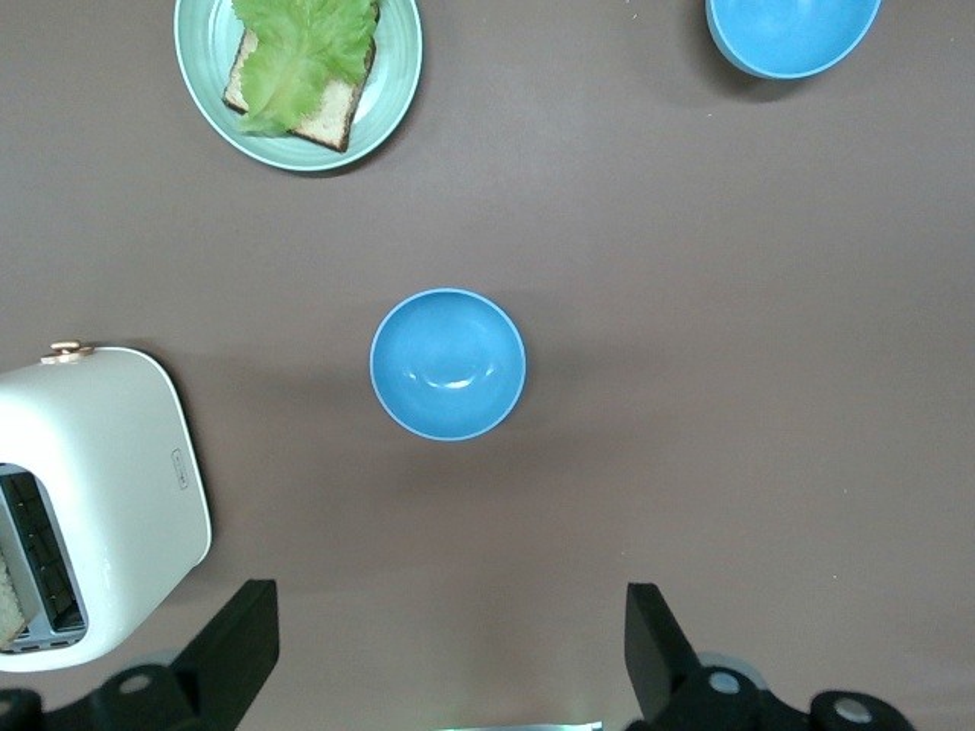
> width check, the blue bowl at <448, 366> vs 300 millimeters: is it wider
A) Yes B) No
B
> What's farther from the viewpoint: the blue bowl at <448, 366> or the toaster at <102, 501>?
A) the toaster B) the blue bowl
B
